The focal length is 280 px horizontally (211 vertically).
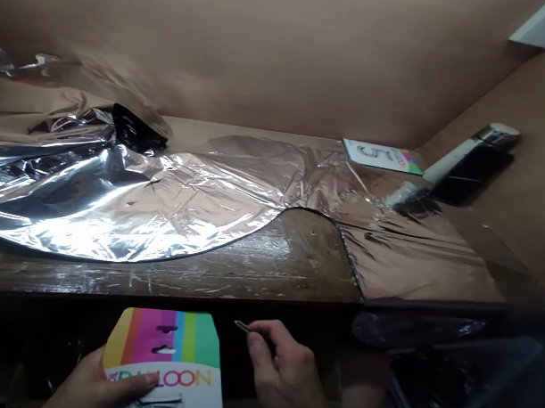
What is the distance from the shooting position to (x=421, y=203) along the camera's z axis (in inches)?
27.85

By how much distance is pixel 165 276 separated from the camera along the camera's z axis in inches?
14.31

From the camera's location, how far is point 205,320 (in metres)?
0.365

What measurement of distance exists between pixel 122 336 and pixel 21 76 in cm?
60.8

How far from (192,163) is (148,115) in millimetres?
226

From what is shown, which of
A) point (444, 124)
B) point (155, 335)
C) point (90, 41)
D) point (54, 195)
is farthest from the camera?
point (444, 124)

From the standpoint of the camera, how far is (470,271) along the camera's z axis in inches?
22.97

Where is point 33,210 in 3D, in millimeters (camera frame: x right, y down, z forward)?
(-347, 10, 351)

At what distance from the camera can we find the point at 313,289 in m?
0.435

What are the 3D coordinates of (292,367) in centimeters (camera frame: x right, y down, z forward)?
(2.0, 22.5, 28.7)

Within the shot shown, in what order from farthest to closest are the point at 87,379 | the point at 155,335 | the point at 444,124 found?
1. the point at 444,124
2. the point at 155,335
3. the point at 87,379

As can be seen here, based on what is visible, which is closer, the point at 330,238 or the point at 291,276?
the point at 291,276

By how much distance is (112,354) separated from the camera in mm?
283

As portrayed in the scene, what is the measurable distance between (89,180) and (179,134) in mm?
297

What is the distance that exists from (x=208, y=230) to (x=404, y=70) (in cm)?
65.4

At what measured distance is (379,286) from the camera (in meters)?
0.478

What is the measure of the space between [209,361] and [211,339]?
3.3 centimetres

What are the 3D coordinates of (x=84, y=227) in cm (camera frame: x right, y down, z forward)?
(-27.9, 4.6, 37.2)

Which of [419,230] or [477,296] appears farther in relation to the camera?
[419,230]

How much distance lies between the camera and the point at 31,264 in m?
0.308

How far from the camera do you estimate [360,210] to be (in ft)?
2.024

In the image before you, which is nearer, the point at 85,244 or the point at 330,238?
the point at 85,244

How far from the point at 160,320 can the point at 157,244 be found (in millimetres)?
138
